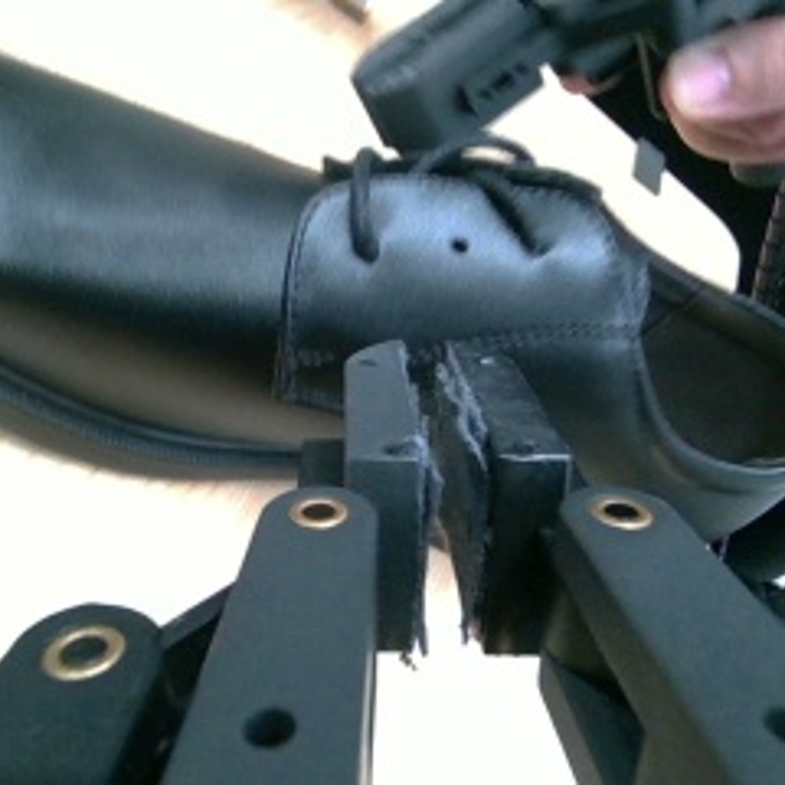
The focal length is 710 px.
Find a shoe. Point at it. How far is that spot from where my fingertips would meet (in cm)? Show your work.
Where the fingertips would meet: pixel (416, 405), depth ≈ 11.2 cm
Shoe: pixel (116, 273), depth ≈ 15.9 cm
Forward = object depth - fingertip depth = 15.9 - 11.2 = 4.7 cm
Right of the fingertips ≈ -6.3 cm
Down from the fingertips ≈ -2.9 cm
Distance = sqrt(forward^2 + right^2 + down^2) = sqrt(4.7^2 + (-6.3)^2 + (-2.9)^2) = 8.4 cm
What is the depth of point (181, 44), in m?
0.270
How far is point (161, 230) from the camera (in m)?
0.161
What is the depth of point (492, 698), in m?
0.204
